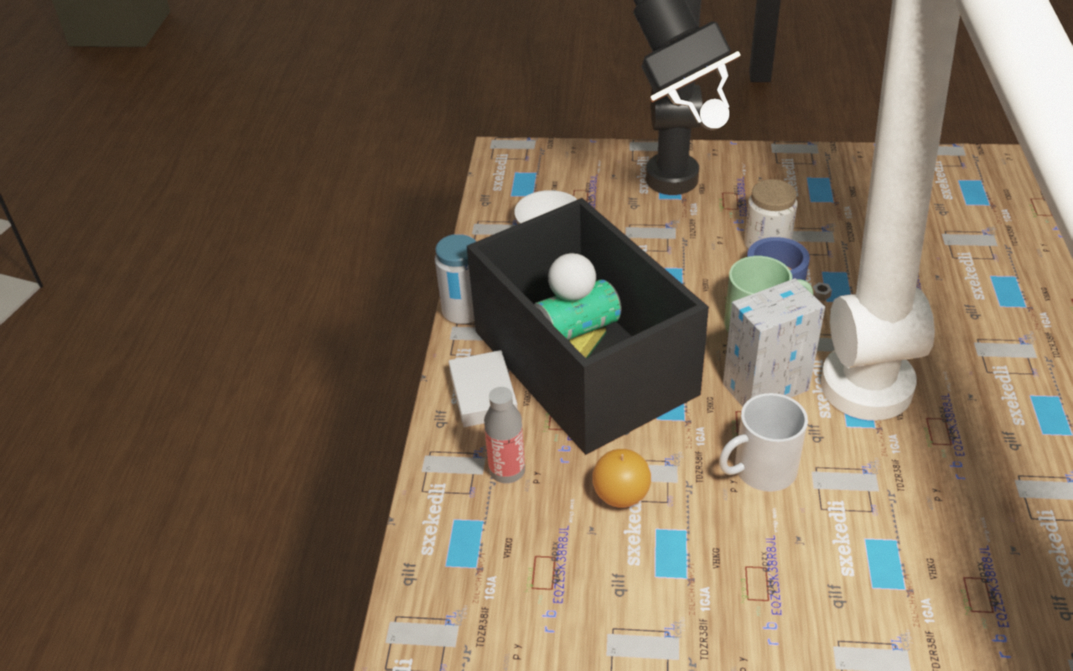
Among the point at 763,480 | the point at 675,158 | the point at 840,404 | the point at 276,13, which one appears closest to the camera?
the point at 763,480

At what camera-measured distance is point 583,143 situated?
80.24 inches

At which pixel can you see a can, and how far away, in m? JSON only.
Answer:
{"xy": [583, 310], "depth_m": 1.548}

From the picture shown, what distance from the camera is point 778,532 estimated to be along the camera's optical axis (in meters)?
1.377

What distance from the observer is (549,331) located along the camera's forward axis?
141.7cm

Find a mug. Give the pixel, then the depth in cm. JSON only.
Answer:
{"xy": [764, 454], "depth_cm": 137.8}

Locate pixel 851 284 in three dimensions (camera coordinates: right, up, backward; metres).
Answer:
(0.498, 0.080, -1.717)

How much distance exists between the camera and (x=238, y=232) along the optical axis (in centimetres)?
290.7

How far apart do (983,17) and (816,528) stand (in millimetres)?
653

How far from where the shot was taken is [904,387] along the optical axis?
150.2 cm

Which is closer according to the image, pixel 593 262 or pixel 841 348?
pixel 841 348

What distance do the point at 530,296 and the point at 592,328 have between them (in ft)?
0.487

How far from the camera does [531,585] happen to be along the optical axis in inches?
52.50

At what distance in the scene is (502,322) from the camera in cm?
155.3

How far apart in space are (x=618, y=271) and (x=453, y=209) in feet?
4.633

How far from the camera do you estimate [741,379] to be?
150.9cm

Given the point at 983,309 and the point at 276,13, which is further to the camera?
the point at 276,13

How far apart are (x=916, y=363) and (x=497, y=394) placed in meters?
0.641

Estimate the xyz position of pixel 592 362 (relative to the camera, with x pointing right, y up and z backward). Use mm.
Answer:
(70, -34, -1371)
